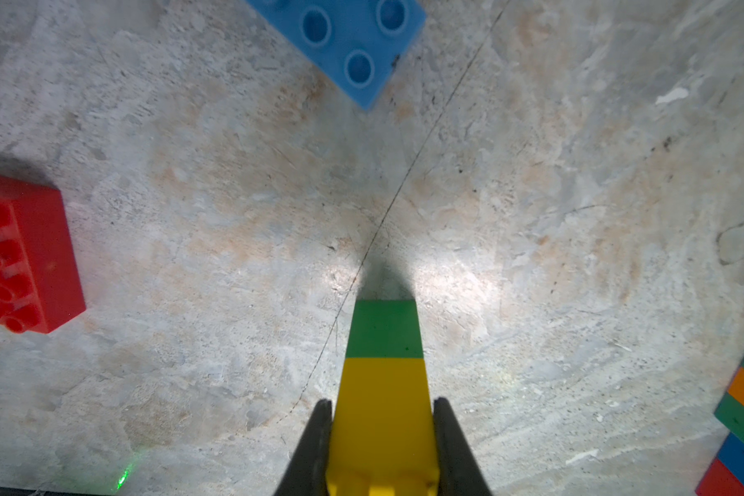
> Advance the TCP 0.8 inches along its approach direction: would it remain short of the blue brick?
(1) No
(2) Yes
(2) Yes
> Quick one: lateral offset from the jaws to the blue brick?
Left by 0.4 inches.
